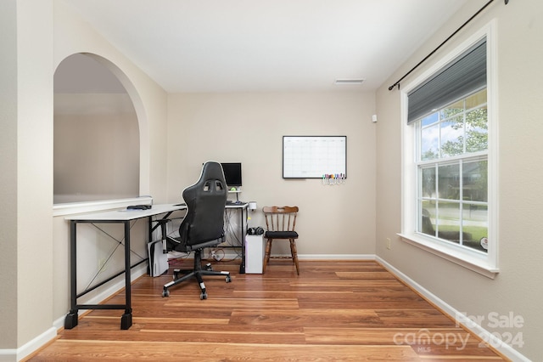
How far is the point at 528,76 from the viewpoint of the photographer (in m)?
1.38

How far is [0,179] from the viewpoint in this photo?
148cm

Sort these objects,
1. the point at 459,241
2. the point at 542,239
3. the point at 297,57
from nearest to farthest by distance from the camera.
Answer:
the point at 542,239 → the point at 459,241 → the point at 297,57

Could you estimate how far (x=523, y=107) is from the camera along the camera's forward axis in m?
1.41

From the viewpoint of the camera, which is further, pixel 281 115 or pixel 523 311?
pixel 281 115

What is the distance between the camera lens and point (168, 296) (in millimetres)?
2338

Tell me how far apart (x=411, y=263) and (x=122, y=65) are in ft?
12.6

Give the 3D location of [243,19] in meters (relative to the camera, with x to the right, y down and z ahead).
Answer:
(-0.24, -1.39, 2.00)

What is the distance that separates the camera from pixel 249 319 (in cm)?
193

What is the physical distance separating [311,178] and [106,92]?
335cm

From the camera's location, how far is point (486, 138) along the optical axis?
175cm

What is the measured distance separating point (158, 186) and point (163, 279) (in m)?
1.26

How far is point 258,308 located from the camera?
2.11 metres

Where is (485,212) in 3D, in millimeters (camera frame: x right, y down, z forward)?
(1636, 236, 1773)

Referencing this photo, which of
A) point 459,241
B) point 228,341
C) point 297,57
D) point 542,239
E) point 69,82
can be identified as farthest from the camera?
point 69,82

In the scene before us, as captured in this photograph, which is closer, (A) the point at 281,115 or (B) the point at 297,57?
(B) the point at 297,57

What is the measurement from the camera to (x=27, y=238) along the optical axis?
5.05ft

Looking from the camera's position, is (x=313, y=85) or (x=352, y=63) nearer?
(x=352, y=63)

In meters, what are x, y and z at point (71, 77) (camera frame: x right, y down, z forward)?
(-2.70, -1.39, 3.13)

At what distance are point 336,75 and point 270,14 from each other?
1.36 meters

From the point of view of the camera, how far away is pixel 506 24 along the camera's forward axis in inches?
58.9

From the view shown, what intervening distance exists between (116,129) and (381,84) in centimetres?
391

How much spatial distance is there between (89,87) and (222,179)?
2.64 meters
